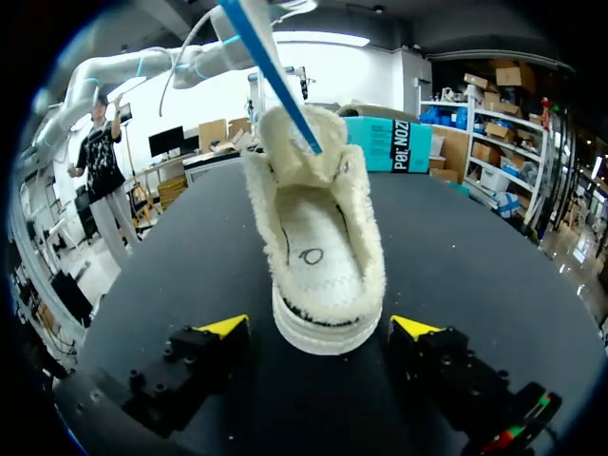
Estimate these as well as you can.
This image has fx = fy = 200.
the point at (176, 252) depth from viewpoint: 21 cm
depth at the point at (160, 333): 12 cm
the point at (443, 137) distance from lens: 167 cm
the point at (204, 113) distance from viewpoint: 228 cm
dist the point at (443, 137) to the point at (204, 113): 335 cm
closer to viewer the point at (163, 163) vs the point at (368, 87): The point at (163, 163)
